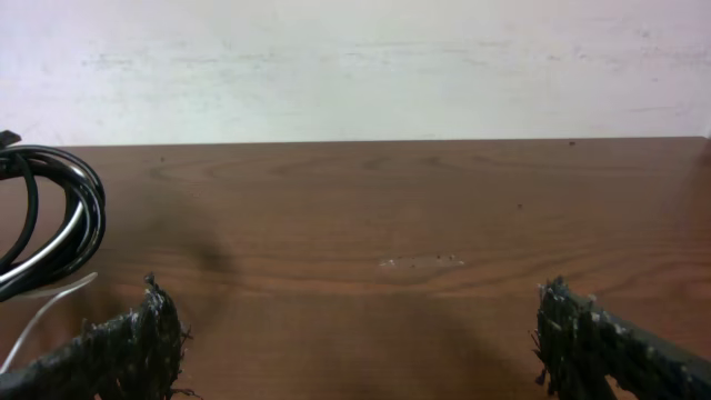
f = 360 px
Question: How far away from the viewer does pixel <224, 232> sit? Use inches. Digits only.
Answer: 16.3

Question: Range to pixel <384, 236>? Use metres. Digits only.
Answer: 0.393

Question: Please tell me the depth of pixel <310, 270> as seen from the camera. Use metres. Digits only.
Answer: 0.354

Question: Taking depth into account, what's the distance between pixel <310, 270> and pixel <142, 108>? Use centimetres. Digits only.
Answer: 43.8

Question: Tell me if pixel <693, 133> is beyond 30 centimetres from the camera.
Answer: yes

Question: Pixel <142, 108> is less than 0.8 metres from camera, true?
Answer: yes

